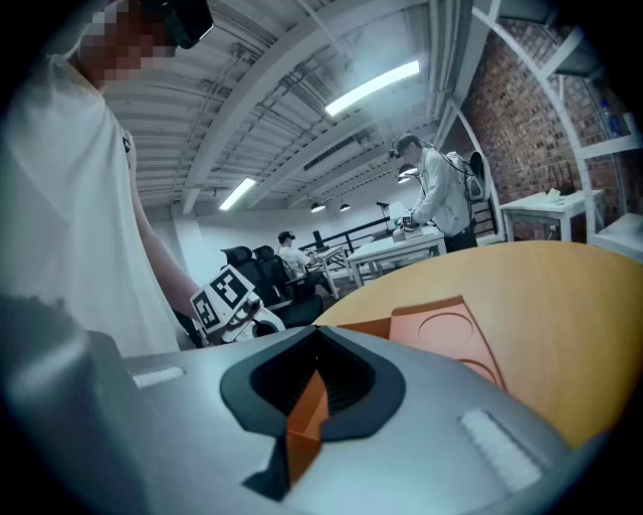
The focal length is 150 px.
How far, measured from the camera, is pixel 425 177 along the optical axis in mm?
930

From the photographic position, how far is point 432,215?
0.907 meters

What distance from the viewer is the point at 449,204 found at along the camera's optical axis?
839mm

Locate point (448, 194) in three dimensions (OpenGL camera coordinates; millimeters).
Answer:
(870, 409, -828)

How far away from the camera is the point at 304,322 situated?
3.530 ft

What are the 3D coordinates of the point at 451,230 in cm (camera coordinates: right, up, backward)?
(93.2, 16.8, -89.3)

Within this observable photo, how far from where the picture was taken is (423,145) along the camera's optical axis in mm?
896

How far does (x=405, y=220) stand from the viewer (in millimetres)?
1079

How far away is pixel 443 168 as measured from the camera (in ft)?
2.523

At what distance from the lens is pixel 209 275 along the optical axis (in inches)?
117.76

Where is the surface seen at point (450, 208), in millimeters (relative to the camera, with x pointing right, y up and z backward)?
(890, 315, -845)

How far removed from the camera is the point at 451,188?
804 millimetres
